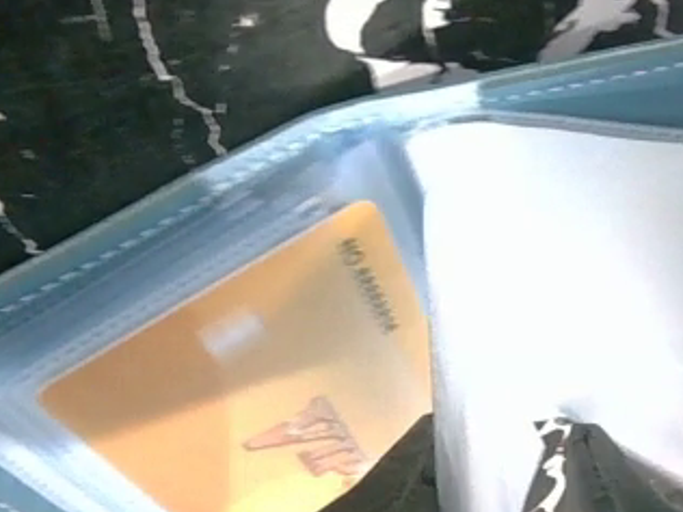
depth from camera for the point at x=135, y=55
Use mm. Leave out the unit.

125

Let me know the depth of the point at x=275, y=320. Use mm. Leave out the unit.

145

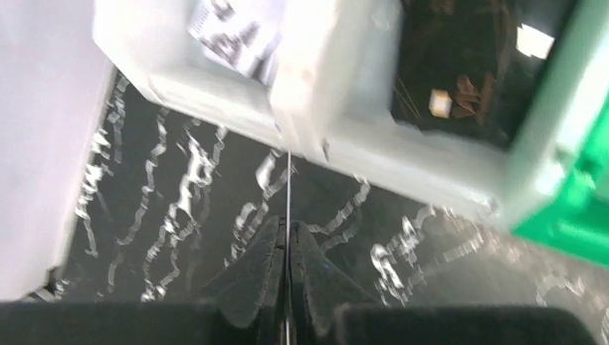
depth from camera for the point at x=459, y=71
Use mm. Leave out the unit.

232

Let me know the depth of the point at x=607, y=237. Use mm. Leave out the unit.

204

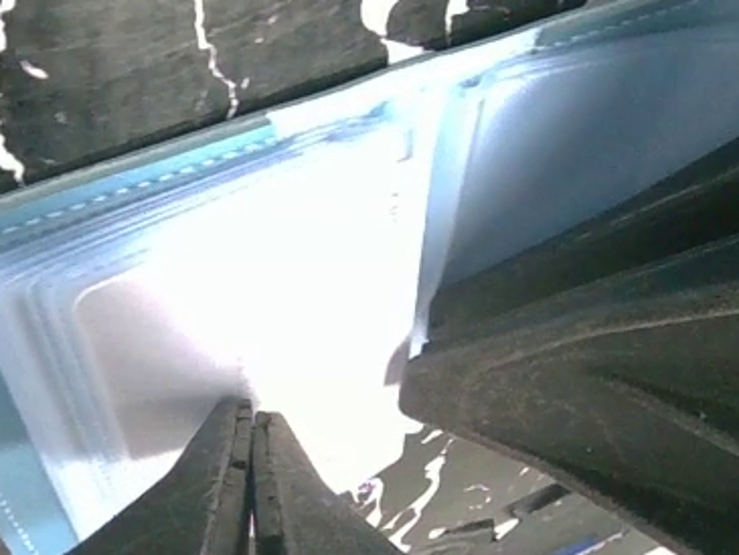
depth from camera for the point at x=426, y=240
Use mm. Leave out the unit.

153

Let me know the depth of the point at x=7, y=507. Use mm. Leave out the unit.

146

